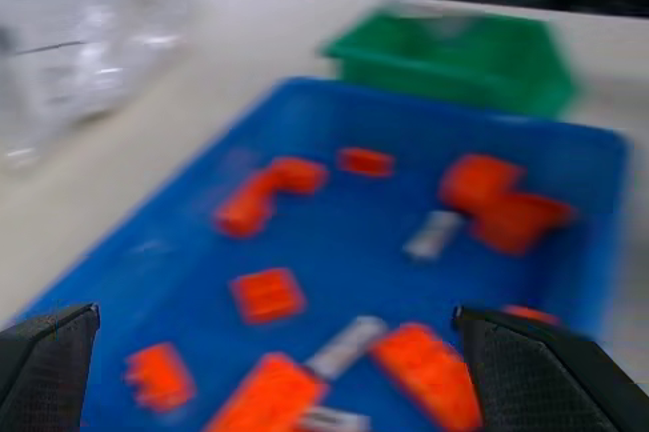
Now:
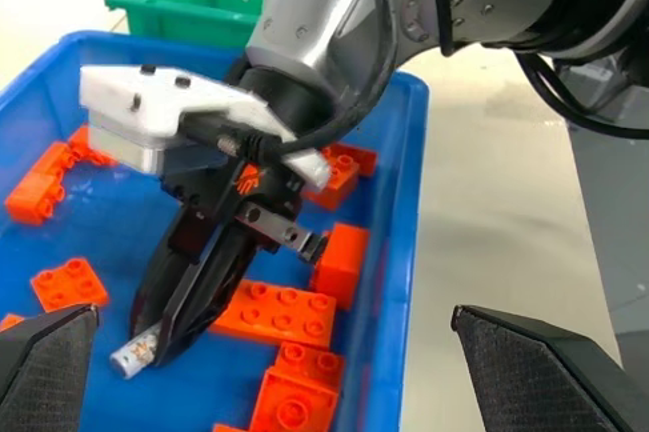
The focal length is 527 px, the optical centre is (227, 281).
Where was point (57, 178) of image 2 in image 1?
[264, 198]
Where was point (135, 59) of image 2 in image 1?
[337, 102]
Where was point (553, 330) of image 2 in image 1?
on the gripper
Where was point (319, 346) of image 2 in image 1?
hidden
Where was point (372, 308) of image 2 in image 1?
hidden
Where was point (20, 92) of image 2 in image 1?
[242, 126]
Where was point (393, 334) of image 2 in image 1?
hidden
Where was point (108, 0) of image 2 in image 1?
[322, 51]
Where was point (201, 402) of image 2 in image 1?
[370, 406]
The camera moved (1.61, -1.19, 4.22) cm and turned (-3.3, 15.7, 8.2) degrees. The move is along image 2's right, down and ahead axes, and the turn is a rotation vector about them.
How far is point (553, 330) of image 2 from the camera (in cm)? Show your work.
Match in image 1: it moves with the camera, so can't triangulate
Estimated depth ≈ 8.1 cm
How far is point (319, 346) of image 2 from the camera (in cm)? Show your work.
Match in image 1: hidden, so can't triangulate
Estimated depth ≈ 23.7 cm
